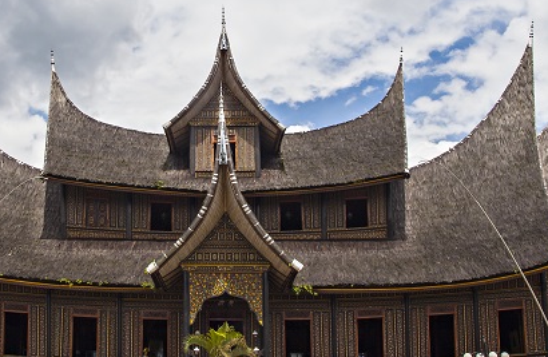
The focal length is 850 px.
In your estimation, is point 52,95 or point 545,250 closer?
point 545,250

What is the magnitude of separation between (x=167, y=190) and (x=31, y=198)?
5226 millimetres

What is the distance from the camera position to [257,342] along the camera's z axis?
90.4ft

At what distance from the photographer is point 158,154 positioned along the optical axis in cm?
3240

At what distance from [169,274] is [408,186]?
1052 centimetres

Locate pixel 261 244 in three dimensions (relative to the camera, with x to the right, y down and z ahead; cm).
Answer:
(-39, 189, 2490)

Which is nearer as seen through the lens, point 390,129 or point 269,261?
point 269,261

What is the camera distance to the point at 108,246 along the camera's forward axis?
96.4 feet

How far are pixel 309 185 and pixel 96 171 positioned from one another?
7496 mm

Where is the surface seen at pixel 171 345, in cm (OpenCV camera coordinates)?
(-337, 544, 2808)

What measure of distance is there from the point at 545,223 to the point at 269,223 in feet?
31.8

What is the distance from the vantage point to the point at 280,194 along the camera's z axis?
100 feet

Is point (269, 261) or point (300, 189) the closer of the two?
point (269, 261)

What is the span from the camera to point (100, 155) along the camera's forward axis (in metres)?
31.0

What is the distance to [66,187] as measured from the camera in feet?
98.0

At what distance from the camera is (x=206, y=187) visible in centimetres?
3019

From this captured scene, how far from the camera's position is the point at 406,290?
27.3 metres

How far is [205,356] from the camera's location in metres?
26.6

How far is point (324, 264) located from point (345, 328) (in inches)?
85.1

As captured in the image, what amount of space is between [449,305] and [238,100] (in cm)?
1037

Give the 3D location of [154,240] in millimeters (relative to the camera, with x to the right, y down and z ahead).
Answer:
(-4292, 2182, 30300)
